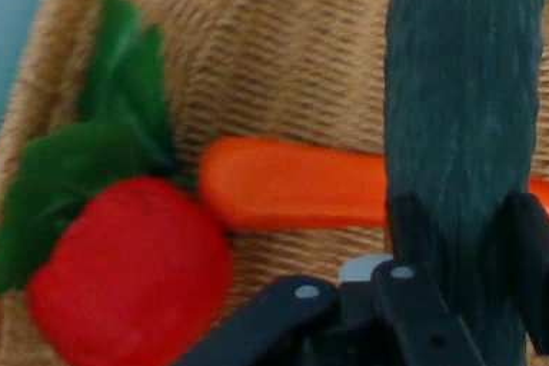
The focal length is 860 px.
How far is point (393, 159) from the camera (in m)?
0.191
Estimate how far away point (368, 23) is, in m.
0.405
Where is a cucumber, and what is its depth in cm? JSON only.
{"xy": [462, 53], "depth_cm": 18.0}
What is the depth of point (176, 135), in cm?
39.6
